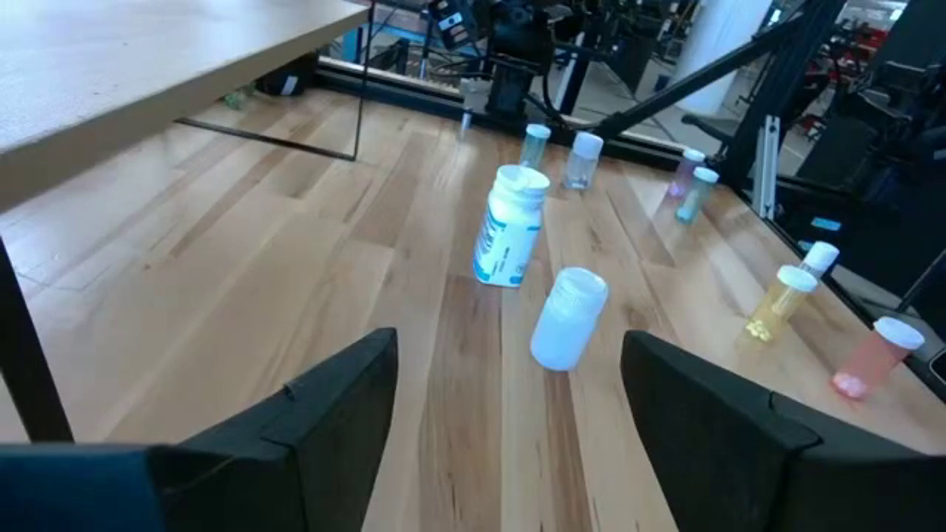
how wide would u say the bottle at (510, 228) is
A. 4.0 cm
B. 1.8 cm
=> A. 4.0 cm
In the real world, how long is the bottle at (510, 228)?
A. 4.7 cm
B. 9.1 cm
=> B. 9.1 cm
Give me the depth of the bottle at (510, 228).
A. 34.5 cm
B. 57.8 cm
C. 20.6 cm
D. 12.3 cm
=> A. 34.5 cm
